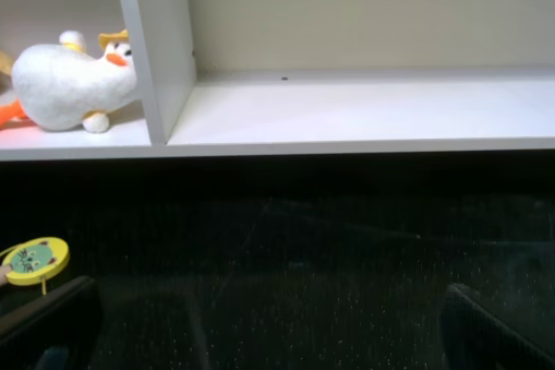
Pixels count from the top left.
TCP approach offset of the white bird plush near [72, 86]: 23 centimeters
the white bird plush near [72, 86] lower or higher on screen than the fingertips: higher
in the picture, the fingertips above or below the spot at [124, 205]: below
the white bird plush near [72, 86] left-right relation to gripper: left
